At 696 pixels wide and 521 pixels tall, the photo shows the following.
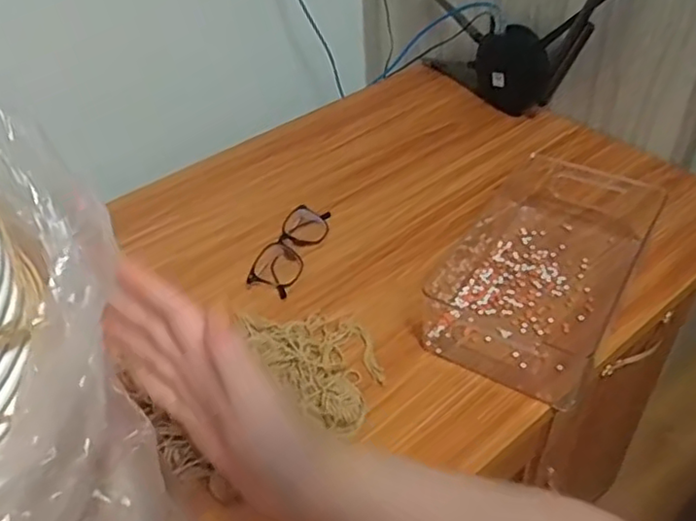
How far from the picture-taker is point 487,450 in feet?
1.779

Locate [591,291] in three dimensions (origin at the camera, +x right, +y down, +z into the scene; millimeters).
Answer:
(243, 31, 635)

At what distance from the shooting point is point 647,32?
75.8cm

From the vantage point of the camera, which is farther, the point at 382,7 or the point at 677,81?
the point at 382,7

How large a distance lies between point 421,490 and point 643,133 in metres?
0.705

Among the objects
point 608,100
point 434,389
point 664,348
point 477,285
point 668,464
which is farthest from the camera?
point 668,464

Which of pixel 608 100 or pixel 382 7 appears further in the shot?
pixel 382 7

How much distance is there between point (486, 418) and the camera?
551mm

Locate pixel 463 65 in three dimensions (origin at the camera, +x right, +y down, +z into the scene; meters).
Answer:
(0.171, -0.289, 0.944)

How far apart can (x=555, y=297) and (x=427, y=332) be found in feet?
0.447

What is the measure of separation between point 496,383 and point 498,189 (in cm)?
28.2

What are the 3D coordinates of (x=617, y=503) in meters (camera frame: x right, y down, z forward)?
(0.586, 0.529, 1.381)

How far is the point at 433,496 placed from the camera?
36.1cm

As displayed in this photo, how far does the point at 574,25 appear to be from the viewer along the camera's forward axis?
0.783 metres

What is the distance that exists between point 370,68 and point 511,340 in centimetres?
74.3

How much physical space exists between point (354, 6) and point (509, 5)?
1.096ft

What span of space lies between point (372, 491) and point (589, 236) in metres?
0.446

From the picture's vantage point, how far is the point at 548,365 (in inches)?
22.39

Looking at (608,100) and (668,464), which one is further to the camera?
(668,464)

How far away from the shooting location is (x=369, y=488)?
35.2cm

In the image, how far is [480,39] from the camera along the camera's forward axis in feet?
2.965

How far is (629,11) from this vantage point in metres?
0.763

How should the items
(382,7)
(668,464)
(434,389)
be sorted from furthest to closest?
(668,464)
(382,7)
(434,389)
